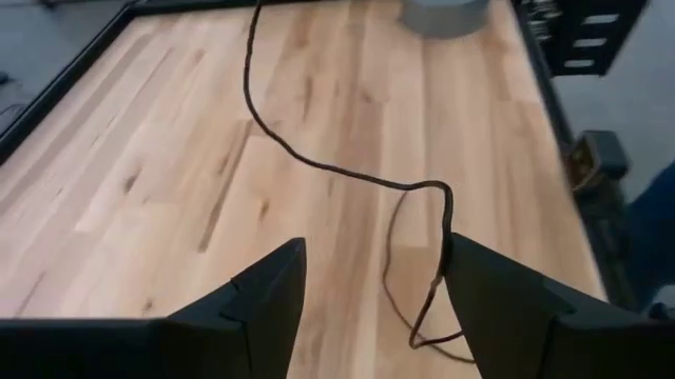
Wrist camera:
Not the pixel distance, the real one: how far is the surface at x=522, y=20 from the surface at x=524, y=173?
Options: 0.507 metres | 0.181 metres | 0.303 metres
0.303 metres
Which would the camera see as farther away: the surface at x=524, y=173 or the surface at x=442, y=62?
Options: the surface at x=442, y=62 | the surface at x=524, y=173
the surface at x=442, y=62
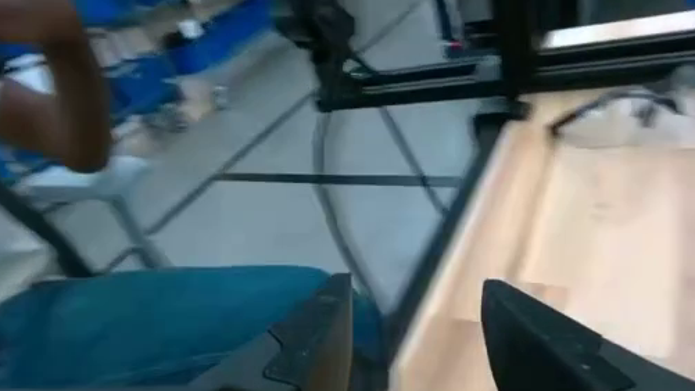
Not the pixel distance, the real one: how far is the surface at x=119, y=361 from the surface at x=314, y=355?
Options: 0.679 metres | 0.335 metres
0.679 metres
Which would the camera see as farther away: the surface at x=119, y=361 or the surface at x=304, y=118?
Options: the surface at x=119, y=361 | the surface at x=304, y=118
the surface at x=304, y=118
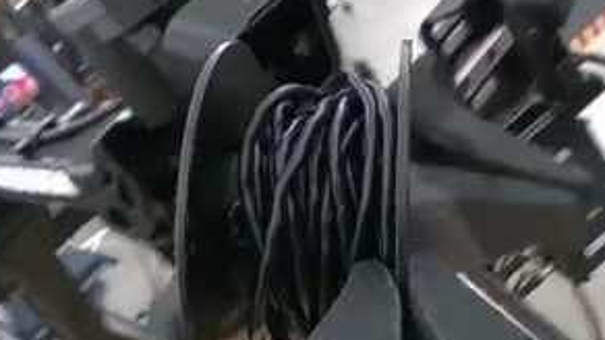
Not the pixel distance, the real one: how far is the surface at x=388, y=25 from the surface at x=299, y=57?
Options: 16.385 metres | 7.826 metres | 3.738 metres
3.738 metres
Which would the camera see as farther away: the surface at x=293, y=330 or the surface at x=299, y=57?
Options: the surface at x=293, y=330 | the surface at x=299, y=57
the surface at x=299, y=57
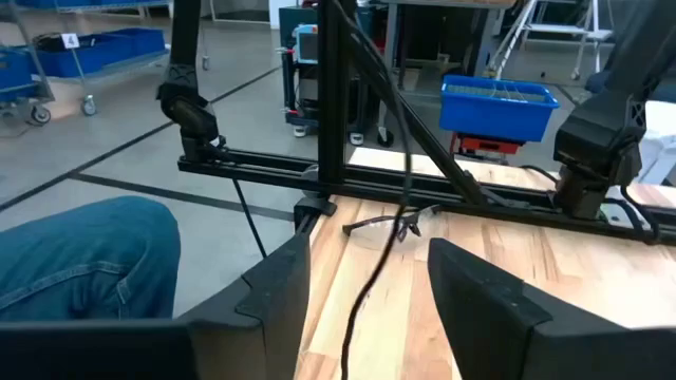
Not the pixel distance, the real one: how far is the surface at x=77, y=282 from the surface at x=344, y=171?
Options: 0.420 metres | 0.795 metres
0.420 metres
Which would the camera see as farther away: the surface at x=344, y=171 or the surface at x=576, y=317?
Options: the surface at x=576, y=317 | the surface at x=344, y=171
the surface at x=344, y=171
